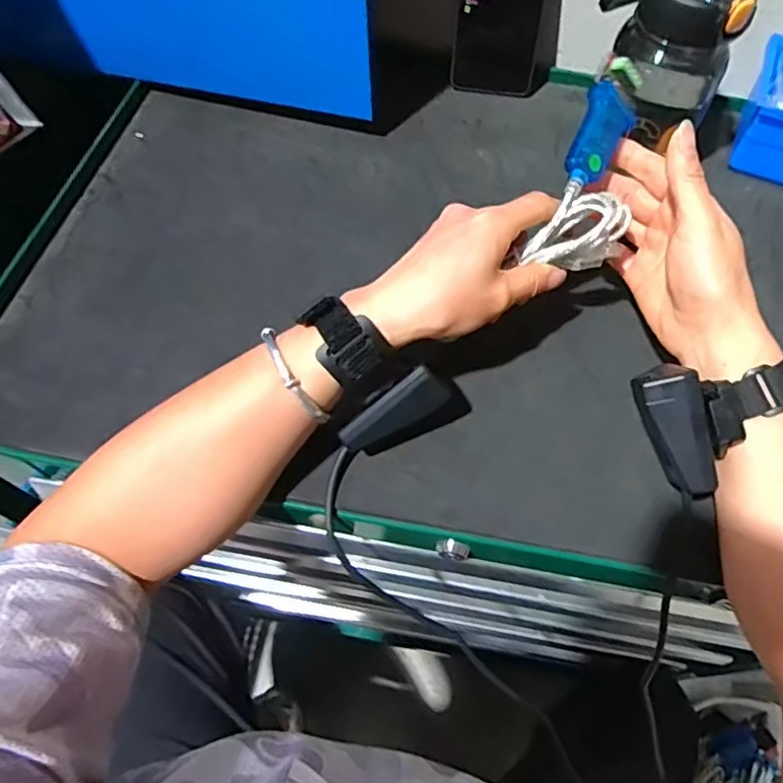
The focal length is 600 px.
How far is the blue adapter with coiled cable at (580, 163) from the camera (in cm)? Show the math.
Opposite edges: (629, 61), (541, 263)
Physical span ≈ 13.9 cm
Apparent span = sqrt((629 - 541)^2 + (263 - 61)^2) = 220 px
Depth = focal length * physical span / apparent span = 600 * 13.9 / 220 = 37.9 cm
